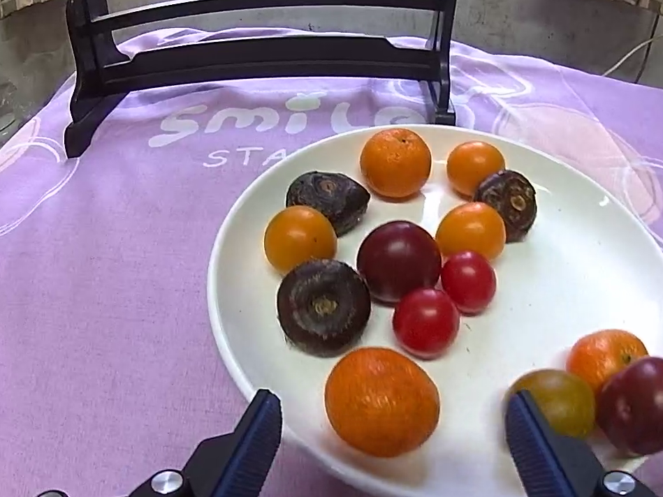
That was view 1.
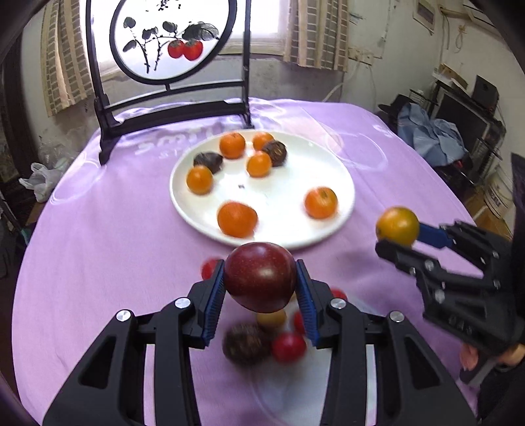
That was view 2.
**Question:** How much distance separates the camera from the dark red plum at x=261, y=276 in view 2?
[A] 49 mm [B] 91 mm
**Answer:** B

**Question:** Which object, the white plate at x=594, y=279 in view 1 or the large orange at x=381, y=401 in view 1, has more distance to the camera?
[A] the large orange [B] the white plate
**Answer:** B

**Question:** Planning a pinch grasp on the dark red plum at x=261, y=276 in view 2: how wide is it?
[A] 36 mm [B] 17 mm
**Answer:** A

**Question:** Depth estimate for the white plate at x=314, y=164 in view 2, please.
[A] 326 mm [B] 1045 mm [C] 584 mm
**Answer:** A

